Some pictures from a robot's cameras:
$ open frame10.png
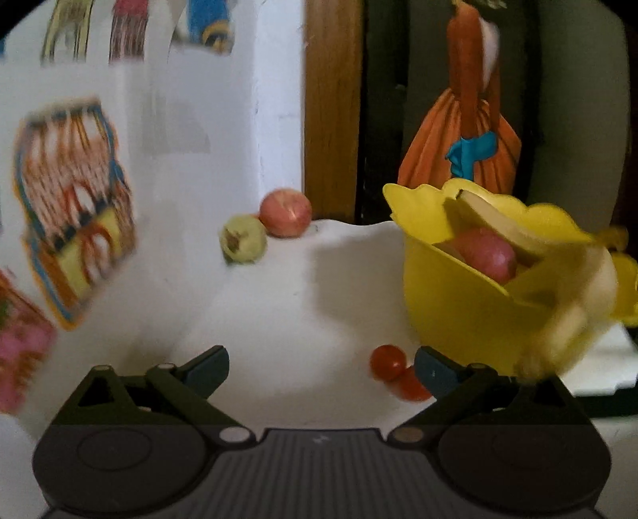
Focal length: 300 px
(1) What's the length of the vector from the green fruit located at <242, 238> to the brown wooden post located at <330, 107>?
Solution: They're about 21.8cm apart.
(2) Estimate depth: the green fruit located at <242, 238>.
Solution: That's 30.0cm.
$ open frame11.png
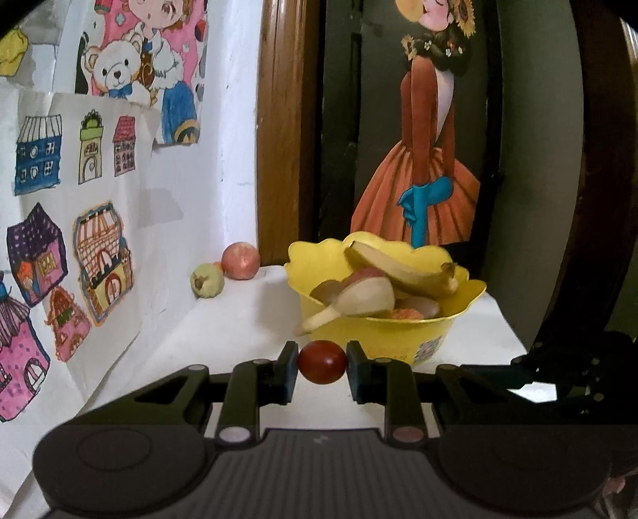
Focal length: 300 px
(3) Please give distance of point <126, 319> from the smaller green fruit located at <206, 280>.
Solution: 16.6cm
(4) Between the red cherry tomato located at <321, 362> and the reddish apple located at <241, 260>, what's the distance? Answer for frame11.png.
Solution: About 37.7cm.
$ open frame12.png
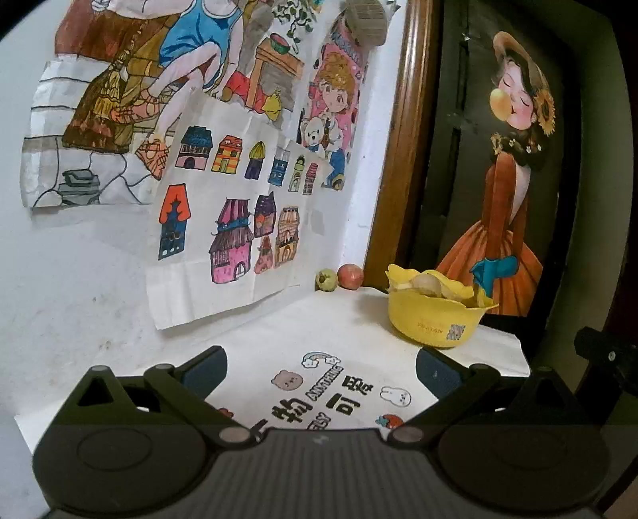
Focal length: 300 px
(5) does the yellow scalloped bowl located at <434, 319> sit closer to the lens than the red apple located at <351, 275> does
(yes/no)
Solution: Yes.
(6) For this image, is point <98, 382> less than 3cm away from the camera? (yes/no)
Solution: No.
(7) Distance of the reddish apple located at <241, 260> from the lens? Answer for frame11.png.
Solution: Its depth is about 47.8cm.
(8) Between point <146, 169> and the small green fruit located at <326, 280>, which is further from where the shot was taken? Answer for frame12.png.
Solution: That's the small green fruit located at <326, 280>.
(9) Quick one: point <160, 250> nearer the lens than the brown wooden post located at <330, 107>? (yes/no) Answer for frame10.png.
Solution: Yes.
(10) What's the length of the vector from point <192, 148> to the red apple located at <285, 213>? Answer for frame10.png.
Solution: Just about 15.1cm.
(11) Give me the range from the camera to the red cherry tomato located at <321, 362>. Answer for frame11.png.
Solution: 13.2cm or so.
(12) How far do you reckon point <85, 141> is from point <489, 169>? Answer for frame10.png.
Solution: Roughly 98.9cm.
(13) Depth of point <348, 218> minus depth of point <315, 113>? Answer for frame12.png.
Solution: About 30.1cm.
